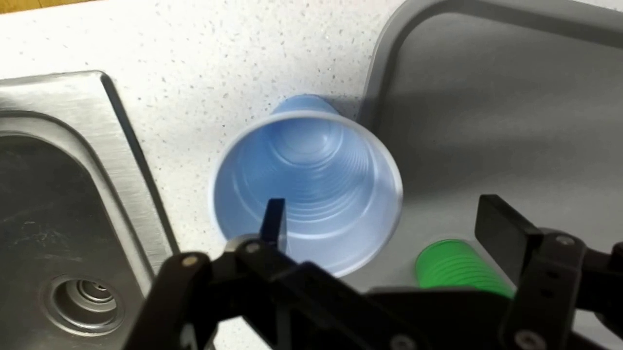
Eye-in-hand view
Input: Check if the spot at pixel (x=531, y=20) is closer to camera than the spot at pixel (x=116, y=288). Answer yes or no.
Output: Yes.
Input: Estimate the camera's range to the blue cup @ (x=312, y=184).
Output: 259 mm.
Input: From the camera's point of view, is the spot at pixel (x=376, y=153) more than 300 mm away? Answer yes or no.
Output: No.
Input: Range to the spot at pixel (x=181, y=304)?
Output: 87 mm.
